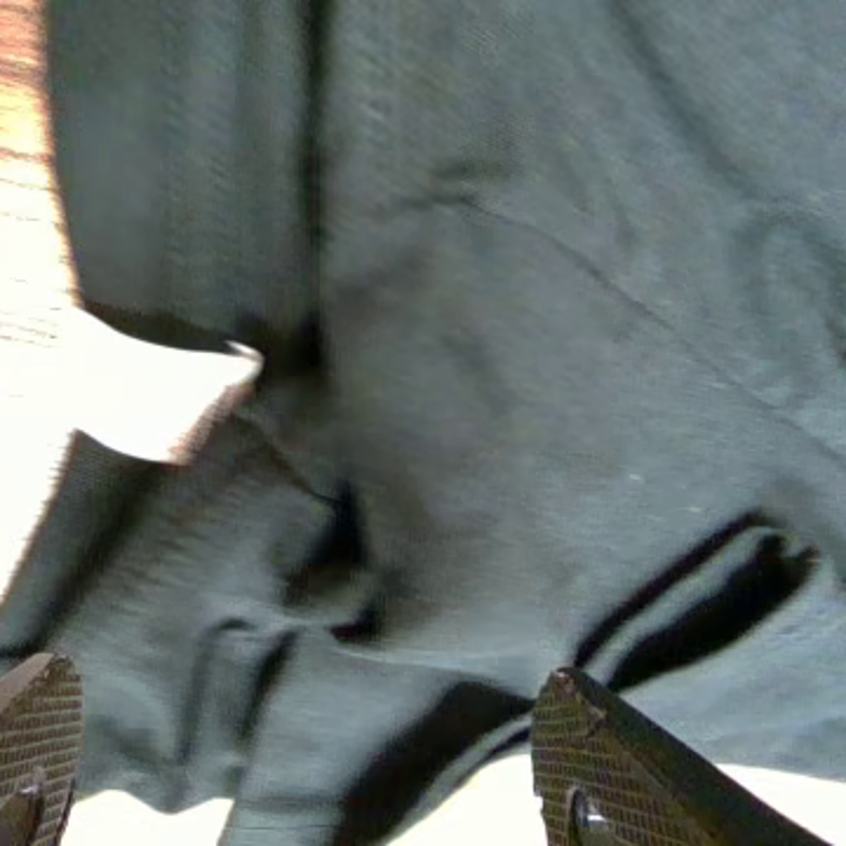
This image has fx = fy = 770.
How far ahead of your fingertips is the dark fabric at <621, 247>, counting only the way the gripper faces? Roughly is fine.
roughly 0.07m

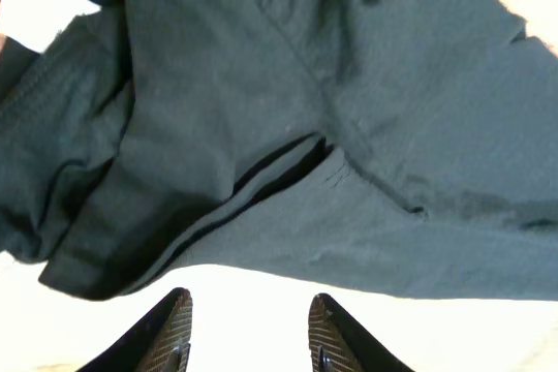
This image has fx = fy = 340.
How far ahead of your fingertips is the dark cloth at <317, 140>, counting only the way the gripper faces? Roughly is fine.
roughly 0.12m

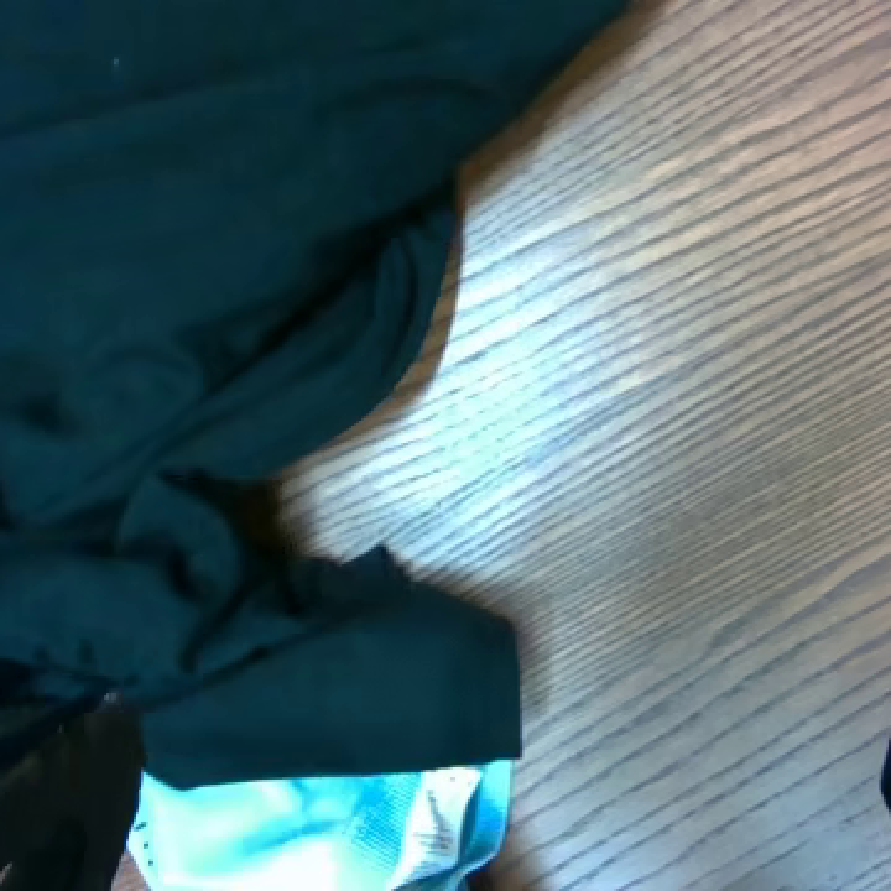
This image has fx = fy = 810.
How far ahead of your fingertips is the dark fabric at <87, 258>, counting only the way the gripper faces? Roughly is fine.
roughly 0.23m

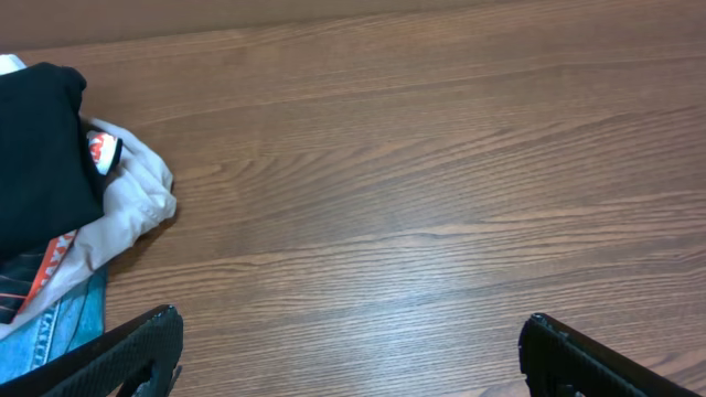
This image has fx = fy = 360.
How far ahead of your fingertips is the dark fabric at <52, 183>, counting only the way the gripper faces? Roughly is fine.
roughly 0.17m

